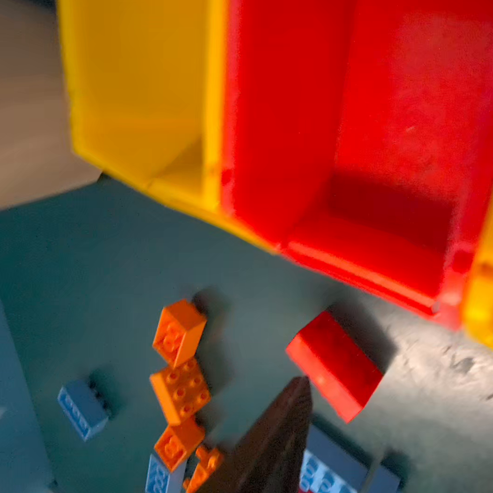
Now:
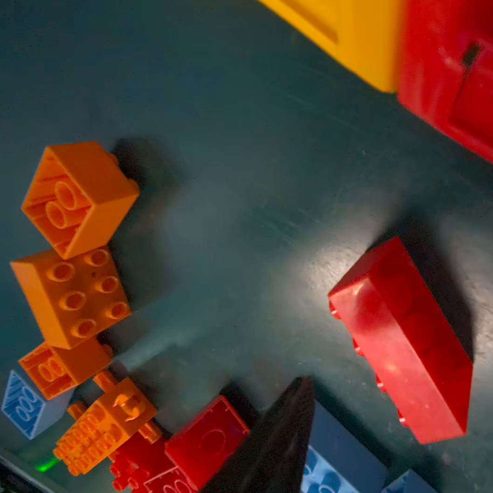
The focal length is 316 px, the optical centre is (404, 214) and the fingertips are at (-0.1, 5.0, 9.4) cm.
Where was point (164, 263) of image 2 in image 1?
[225, 359]
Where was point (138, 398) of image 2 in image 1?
[220, 458]
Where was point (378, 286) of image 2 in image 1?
[308, 339]
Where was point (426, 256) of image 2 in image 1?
[352, 319]
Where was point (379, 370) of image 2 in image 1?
[316, 383]
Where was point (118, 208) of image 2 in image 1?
[197, 331]
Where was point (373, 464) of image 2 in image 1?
[355, 465]
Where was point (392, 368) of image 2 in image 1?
[321, 380]
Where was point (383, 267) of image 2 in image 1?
[314, 329]
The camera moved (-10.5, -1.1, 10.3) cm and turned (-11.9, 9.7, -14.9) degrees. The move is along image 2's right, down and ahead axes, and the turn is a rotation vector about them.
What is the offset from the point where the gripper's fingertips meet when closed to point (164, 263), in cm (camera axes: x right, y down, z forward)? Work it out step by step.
In image 1: (225, 359)
Lens distortion: small
With the camera's turn undone = (225, 359) rotated by (11.9, -9.7, 14.9) degrees = (134, 239)
Parallax in x = 134 − 164 = -30 px
Pixels from centre = 134 − 404 = -270 px
Depth = (focal length × move right − pixels from centre × move ahead) / parallax = (316 × (-10.5) − (-270) × 10.3) / (-30) = (-3318 − (-2781)) / (-30) = -537 / (-30) = 17.9 cm
Right of the camera ≈ -13.6 cm
Down from the camera ≈ 2.6 cm
Offset = (right, down, depth) − fingertips = (-13.6, 2.6, 17.9) − (-0.1, 5.0, 9.4) = (-13.5, -2.4, 8.5) cm
Between the fingers? no
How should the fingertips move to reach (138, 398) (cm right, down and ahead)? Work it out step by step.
In image 1: (220, 458)
Lens distortion: small, but non-square pixels can throw off triangulation
Depth by eye ≈ 21.6 cm
Right of the camera ≈ -18.2 cm
Down from the camera ≈ 11.9 cm
Offset = (right, down, depth) − fingertips = (-18.2, 11.9, 21.6) − (-0.1, 5.0, 9.4) = (-18.1, 6.9, 12.2) cm
Between the fingers? no
